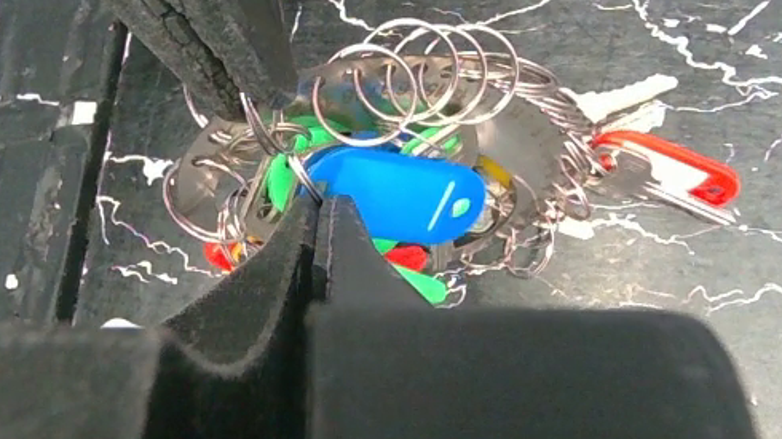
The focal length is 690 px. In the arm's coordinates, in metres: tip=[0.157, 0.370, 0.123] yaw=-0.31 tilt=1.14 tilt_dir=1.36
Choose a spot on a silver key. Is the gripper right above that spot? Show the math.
Silver key: pixel (631, 181)
Where the gripper would land: (392, 249)
Gap right in the image ≈ 0.084 m
Gap up in the image ≈ 0.021 m
Image right, in the arm's axes = (cos(yaw), sin(yaw)) = (cos(-0.31), sin(-0.31)) = (0.952, -0.305)
Image up, in the arm's axes = (-sin(yaw), cos(yaw)) = (0.305, 0.952)
Move = gap right · image right + gap up · image up = 0.084 · (0.952, -0.305) + 0.021 · (0.305, 0.952) = (0.086, -0.006) m
New position = tip + move = (0.157, 0.370) + (0.086, -0.006) = (0.243, 0.364) m
Length of the move = √(0.086² + (-0.006)²) = 0.086 m
Lined up (within 0.02 m)? 0.086 ≥ 0.02, so no
